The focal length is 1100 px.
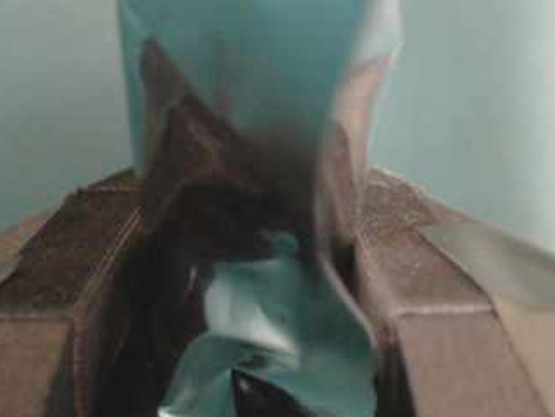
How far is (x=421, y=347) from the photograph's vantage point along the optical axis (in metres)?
0.087

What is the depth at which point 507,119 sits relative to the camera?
0.584 feet

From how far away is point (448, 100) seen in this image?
0.179 meters

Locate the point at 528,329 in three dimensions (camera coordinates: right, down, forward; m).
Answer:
(0.020, 0.010, 0.088)

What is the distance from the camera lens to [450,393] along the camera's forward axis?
3.21 inches

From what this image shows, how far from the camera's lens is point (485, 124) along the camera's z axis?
0.177 metres

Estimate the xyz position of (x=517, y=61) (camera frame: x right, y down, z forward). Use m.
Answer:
(0.040, -0.025, 0.182)

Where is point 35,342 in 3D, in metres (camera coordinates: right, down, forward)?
(-0.019, 0.011, 0.088)

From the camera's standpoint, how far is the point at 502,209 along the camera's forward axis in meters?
0.172

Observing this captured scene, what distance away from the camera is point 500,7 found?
7.29 inches

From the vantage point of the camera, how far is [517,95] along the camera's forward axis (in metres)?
0.180

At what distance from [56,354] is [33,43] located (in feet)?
0.310

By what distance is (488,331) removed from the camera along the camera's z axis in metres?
0.089
